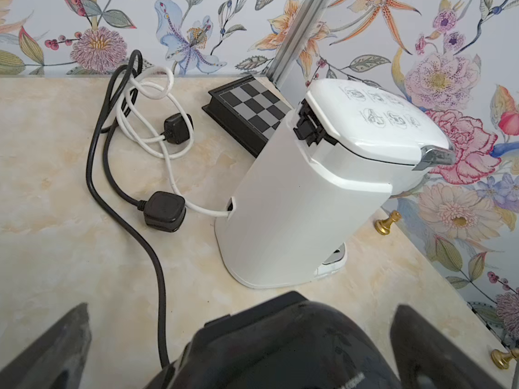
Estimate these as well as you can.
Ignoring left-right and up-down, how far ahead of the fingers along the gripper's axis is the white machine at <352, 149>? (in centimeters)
16.8 cm.
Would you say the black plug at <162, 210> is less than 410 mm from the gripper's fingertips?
Yes.
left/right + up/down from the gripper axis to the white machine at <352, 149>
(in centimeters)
Right by 9.2 cm, down by 2.7 cm.
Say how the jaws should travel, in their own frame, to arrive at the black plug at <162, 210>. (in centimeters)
Left by 9.3 cm, down by 13.1 cm, forward by 22.8 cm.
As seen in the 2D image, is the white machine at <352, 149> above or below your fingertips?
Above.
